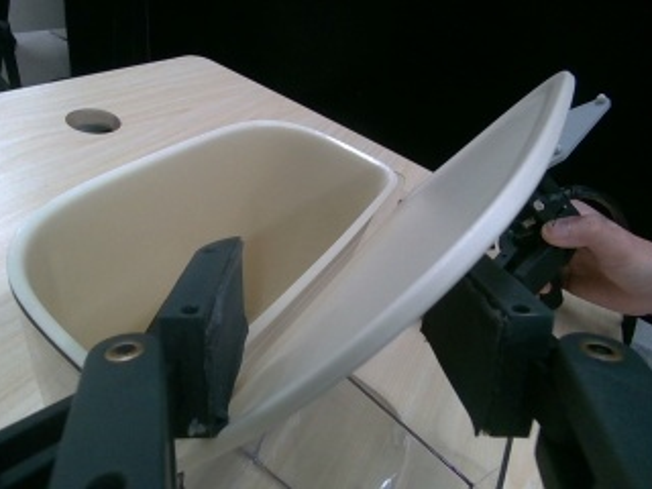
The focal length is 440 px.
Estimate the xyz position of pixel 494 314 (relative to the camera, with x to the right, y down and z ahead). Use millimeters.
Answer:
(28, 12, 76)

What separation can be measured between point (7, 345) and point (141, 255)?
0.419ft

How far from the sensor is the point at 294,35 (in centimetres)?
86.7

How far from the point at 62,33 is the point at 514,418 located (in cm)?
203.4

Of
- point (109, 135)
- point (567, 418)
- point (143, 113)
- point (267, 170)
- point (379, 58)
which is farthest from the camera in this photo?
point (379, 58)

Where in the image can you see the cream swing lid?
(432, 233)

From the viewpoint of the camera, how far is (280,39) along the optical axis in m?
0.89

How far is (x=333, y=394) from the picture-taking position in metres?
0.27

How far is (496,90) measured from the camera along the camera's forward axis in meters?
0.71

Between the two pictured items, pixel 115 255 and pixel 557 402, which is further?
pixel 115 255

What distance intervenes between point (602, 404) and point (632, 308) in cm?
36.0

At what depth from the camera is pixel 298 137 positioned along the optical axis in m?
0.21

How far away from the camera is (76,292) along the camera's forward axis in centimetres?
14.2

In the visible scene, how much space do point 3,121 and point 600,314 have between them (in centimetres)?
57.1

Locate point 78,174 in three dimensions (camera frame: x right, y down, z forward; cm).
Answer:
(-20.4, -5.8, 34.9)

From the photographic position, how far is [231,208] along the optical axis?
0.21 metres

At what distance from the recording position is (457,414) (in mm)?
289

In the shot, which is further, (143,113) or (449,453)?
(143,113)
